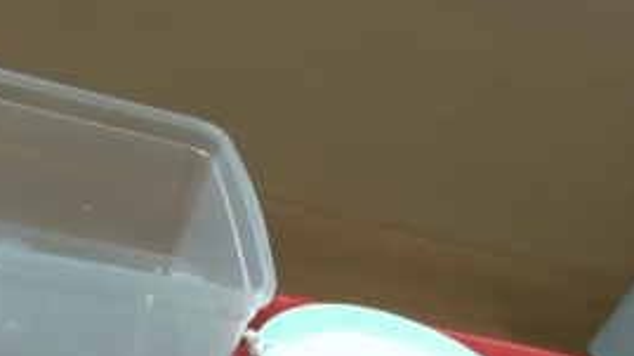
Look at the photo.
point <199, 22> depth (m) = 0.59
point <215, 3>-to-point <474, 227> depth gap (m) = 0.14
nearest pick (point <451, 137>, point <144, 279>) = point <144, 279>
point <599, 133> range from camera (m) = 0.71
